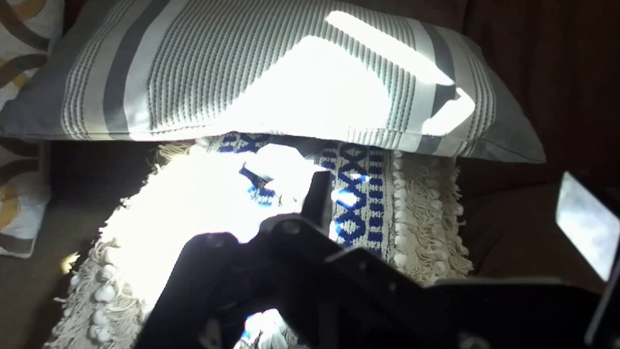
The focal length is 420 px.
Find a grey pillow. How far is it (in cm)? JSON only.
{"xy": [188, 60], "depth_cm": 49.6}
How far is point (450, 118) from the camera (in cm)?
48.9
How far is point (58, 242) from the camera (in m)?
0.636
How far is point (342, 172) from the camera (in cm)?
57.4
